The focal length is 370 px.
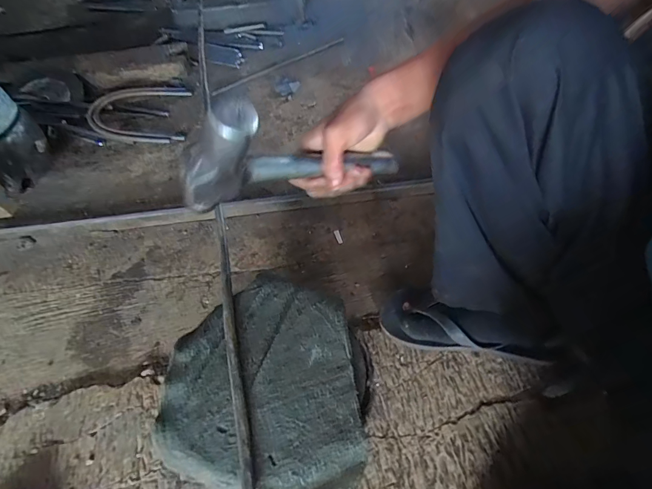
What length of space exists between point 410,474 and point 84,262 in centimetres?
69.2

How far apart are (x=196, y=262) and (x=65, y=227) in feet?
1.03

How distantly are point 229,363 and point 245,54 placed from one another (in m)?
1.12

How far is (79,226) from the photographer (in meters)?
0.77

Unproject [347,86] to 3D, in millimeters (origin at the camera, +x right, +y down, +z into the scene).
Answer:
(61, -444, 1037)

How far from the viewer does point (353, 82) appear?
1038 millimetres

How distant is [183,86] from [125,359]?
0.82 metres

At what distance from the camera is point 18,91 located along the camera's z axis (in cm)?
107.7

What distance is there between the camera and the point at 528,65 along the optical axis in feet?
0.76

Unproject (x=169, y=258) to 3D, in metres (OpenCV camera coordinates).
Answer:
(-0.304, 0.027, 0.718)

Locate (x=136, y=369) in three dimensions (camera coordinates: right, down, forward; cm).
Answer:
(-30.9, 20.4, 60.2)

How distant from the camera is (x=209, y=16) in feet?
4.37

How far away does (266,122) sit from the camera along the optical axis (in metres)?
0.94

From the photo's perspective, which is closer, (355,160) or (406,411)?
(355,160)

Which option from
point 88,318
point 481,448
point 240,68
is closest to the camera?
point 481,448

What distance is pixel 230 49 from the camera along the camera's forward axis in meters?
1.22

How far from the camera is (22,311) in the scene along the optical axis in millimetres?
674

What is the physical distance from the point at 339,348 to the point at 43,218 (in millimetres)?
768

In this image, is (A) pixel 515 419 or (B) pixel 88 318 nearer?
(A) pixel 515 419

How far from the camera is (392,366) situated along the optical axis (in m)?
0.57

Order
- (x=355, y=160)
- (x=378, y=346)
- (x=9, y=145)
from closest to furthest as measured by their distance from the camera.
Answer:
(x=355, y=160) → (x=378, y=346) → (x=9, y=145)

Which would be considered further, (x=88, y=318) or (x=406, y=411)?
(x=88, y=318)

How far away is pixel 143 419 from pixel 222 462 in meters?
0.28
